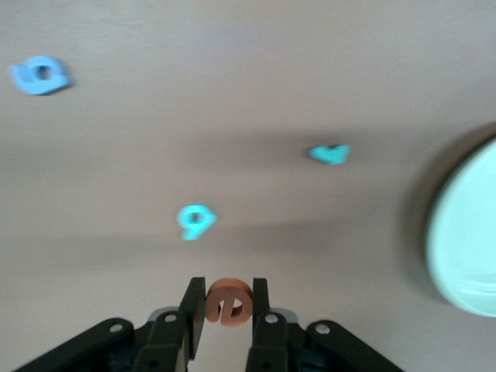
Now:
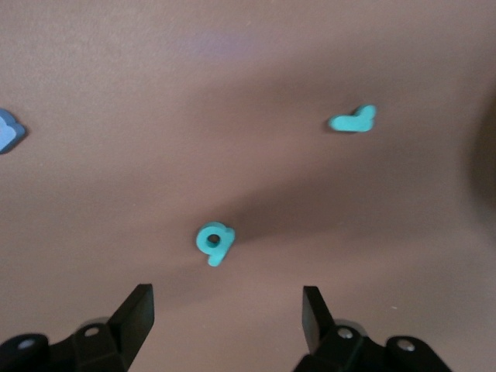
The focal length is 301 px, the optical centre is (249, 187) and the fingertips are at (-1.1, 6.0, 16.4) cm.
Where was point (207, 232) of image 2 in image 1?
[191, 210]
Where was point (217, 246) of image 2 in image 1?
[196, 223]
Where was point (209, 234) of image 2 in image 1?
[193, 212]
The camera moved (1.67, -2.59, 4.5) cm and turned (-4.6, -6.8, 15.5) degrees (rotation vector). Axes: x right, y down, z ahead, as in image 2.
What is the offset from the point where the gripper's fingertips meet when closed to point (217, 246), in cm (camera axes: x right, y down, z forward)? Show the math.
Match in image 1: (196, 223)
Lens distortion: small
Corrected for the turn = (196, 223) rotated by (4.6, 6.8, -15.5) degrees = (240, 206)
Parallax in y = 206 - 246 = -40 px
Pixels from centre = 206 - 187 = 19 px
Depth = (focal length * move down - pixels from centre * move ahead) / parallax = (301 * (-2.59) - 19 * 4.5) / (-40) = (-779.59 - 85.5) / (-40) = -865.09 / (-40) = 21.6 cm
Right of the camera = (x - centre x) * depth / focal length = (217 - 249) * 21.6 / 301 = -2.3 cm
Down from the camera = (y - centre y) * depth / focal length = (246 - 187) * 21.6 / 301 = 4.2 cm
Offset = (right, down, depth) - fingertips = (-2.3, 4.2, 21.6) - (-1.1, 6.0, 16.4) = (-1.2, -1.8, 5.2) cm
Is that point where the fingertips would close? no
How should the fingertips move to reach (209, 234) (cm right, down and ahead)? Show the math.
Match in image 1: (193, 212)
Lens distortion: small
Corrected for the turn = (193, 212) rotated by (4.6, 6.8, -15.5) degrees = (234, 197)
Parallax in y = 197 - 234 = -37 px
Pixels from centre = 197 - 187 = 10 px
Depth = (focal length * move down - pixels from centre * move ahead) / parallax = (301 * (-2.59) - 10 * 4.5) / (-37) = (-779.59 - 45) / (-37) = -824.59 / (-37) = 22.3 cm
Right of the camera = (x - centre x) * depth / focal length = (209 - 249) * 22.3 / 301 = -3.0 cm
Down from the camera = (y - centre y) * depth / focal length = (234 - 187) * 22.3 / 301 = 3.5 cm
Offset = (right, down, depth) - fingertips = (-3.0, 3.5, 22.3) - (-1.1, 6.0, 16.4) = (-1.9, -2.5, 5.9) cm
Is that point where the fingertips would close? no
